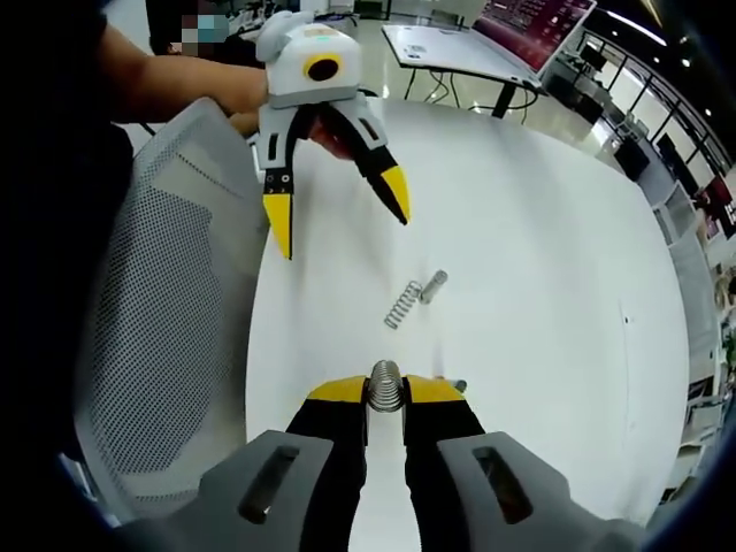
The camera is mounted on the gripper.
Checking: how far is the held spring seen at (385, 384) from my camera right now in inches? -> I'd estimate 4.3 inches.
ok so pixel (179, 214) and pixel (286, 96), which one is further away from the camera in this shot -> Probably pixel (179, 214).
At what distance from the camera does pixel (559, 166) appear in inches? -> 15.5 inches.
Let me know the depth of pixel (422, 251). (Unit: inches) -> It's roughly 10.8 inches from the lens.
Please tell me the depth of pixel (197, 153) as seen from the camera. (Unit: inches) -> The depth is 7.0 inches.
Please tell me the depth of pixel (516, 192) as seen from the camera. (Unit: inches) -> It's roughly 13.1 inches from the lens.
Report the depth value at pixel (543, 177). (Unit: inches) -> 14.3 inches from the camera.
Pixel (197, 153) and the held spring seen at (385, 384): distance in inches? -> Roughly 10.6 inches in a straight line.
